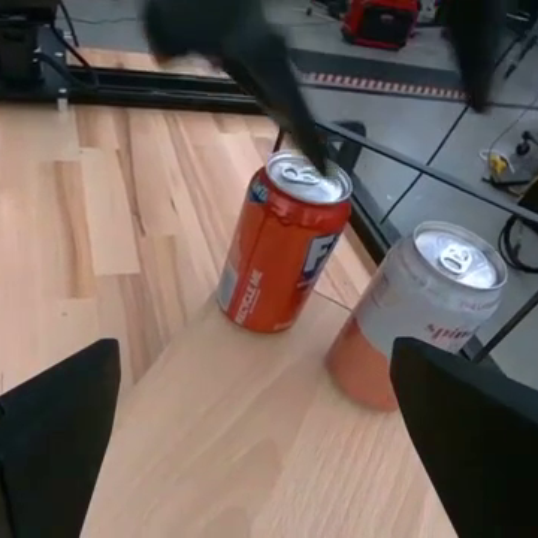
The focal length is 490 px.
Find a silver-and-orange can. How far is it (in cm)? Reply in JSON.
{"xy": [416, 323], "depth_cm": 26.8}
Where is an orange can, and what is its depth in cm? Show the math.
Pixel: (281, 245)
Opposite edges: (238, 224), (326, 262)
Size in pixels = √((326 - 238)² + (262 - 224)²) = 96 px
Real size ≈ 6.1 cm
Distance = focal length · real size / size in pixels = 490 · 6.1 / 96 = 31.1 cm
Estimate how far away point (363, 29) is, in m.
3.730
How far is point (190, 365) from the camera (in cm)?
33.1
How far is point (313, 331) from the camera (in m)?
0.376
